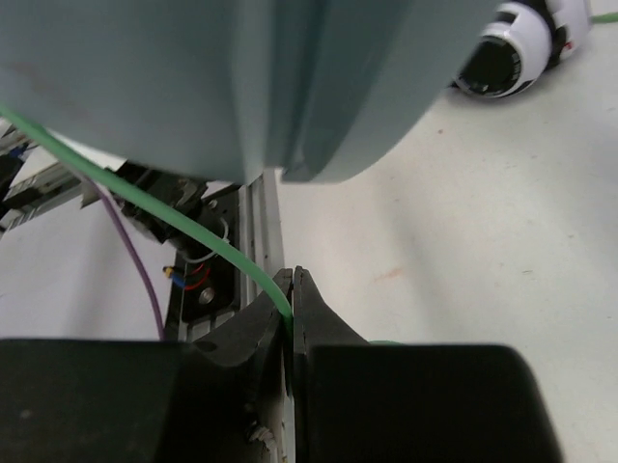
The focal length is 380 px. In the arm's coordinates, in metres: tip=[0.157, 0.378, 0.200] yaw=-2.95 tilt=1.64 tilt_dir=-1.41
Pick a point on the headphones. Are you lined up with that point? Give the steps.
Headphones: pixel (533, 34)
Where the gripper would land, going straight down: (398, 419)
Gap right in the image ≈ 0.196 m
Gap up in the image ≈ 0.291 m
Image right, in the arm's axes = (cos(yaw), sin(yaw)) = (cos(-2.95), sin(-2.95)) = (-0.982, -0.190)
Image up, in the arm's axes = (-sin(yaw), cos(yaw)) = (0.190, -0.982)
Move = gap right · image right + gap up · image up = 0.196 · (-0.982, -0.190) + 0.291 · (0.190, -0.982) = (-0.137, -0.323) m
Goal = tip + move = (0.157, 0.378) + (-0.137, -0.323) = (0.020, 0.055) m
Length of the move = √((-0.137)² + (-0.323)²) = 0.351 m
Lined up (within 0.02 m)? 0.351 ≥ 0.02, so no
